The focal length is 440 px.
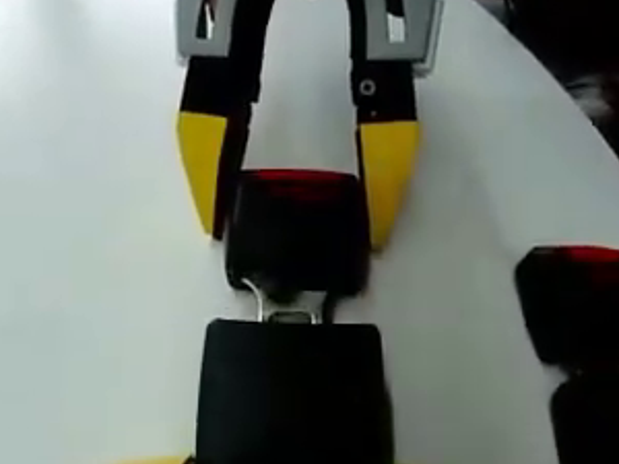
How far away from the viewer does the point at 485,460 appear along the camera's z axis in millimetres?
123

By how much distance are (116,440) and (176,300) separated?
0.186ft

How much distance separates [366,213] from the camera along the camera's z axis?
0.525 feet

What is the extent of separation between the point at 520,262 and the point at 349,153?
0.10m

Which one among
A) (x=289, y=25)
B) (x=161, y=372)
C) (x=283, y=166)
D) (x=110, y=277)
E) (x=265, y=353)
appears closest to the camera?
(x=265, y=353)

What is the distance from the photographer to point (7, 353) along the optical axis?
0.439 ft

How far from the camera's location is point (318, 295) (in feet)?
0.50

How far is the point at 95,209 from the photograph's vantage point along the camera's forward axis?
18.2 cm

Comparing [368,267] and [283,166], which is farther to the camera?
[283,166]

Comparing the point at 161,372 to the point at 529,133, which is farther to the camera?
the point at 529,133

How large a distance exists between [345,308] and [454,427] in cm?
5.9

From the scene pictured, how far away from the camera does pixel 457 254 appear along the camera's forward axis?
178mm

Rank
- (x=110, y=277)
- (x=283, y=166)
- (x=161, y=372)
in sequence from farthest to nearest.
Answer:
(x=283, y=166) → (x=110, y=277) → (x=161, y=372)

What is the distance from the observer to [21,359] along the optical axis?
13.3cm

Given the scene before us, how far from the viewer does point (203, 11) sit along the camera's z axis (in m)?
0.15

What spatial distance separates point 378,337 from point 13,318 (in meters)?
0.14

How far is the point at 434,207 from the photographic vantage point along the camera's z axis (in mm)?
194

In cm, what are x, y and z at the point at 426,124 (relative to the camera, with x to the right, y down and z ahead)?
(6.6, -6.0, 23.4)

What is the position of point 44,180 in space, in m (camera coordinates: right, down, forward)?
(-0.134, -0.028, 0.192)

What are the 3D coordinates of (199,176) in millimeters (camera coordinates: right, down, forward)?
(-42, -21, 161)

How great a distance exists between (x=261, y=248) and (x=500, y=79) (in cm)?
23.6

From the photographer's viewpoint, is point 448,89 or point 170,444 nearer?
point 170,444

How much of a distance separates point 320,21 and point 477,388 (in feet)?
0.94
